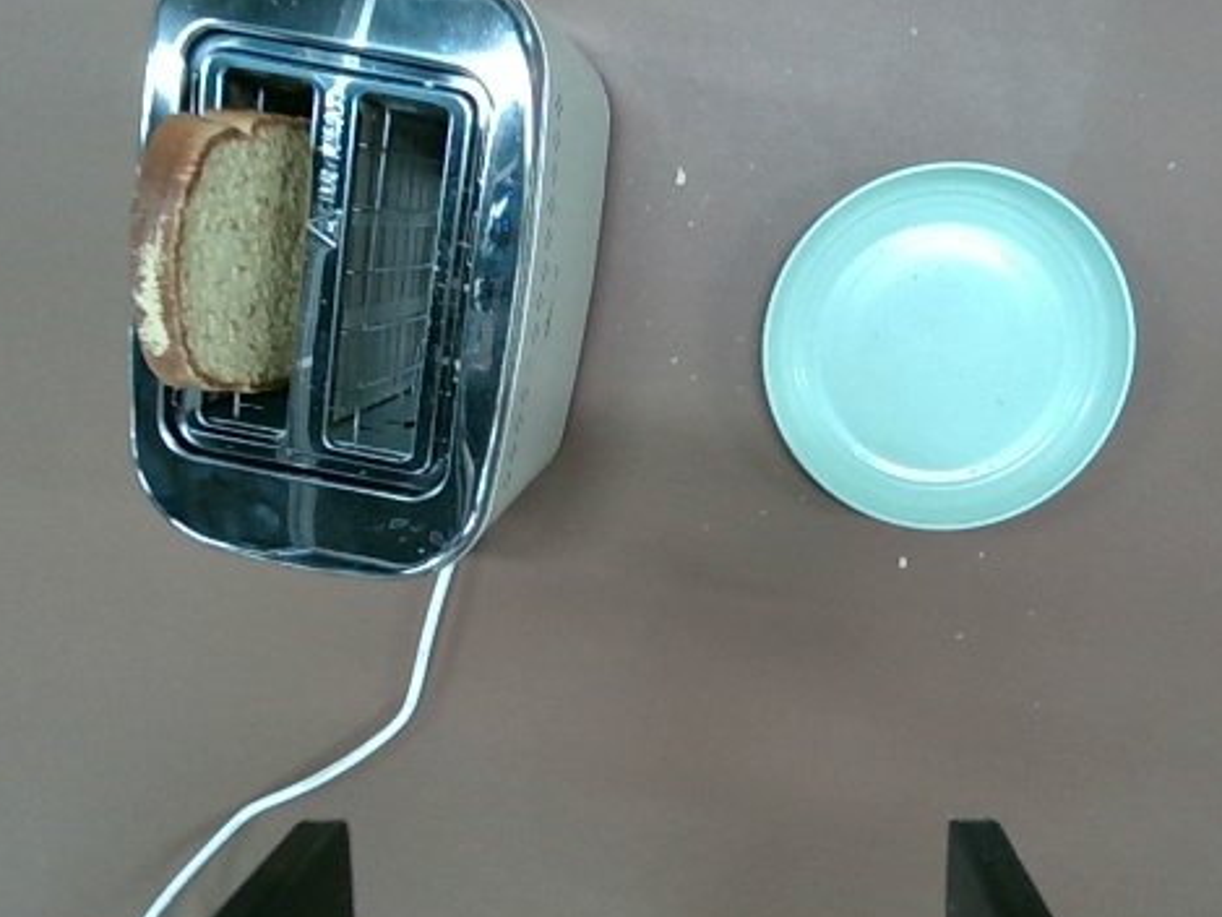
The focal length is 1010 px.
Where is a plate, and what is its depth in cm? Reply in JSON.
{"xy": [949, 345], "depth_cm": 55.9}
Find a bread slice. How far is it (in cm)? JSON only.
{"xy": [220, 214], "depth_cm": 35.9}
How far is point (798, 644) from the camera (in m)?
0.61
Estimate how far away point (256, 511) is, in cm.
41.1
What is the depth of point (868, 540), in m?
0.59
